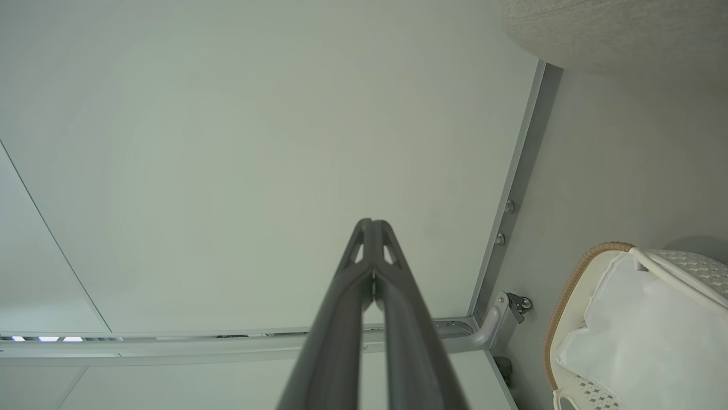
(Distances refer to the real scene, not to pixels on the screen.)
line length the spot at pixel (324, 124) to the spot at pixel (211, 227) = 0.378 m
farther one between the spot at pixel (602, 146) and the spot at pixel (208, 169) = the spot at pixel (208, 169)
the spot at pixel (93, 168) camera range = 0.586 m
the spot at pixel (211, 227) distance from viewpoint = 0.683 m
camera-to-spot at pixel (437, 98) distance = 0.594 m
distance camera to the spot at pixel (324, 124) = 0.603 m
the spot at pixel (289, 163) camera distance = 0.633 m
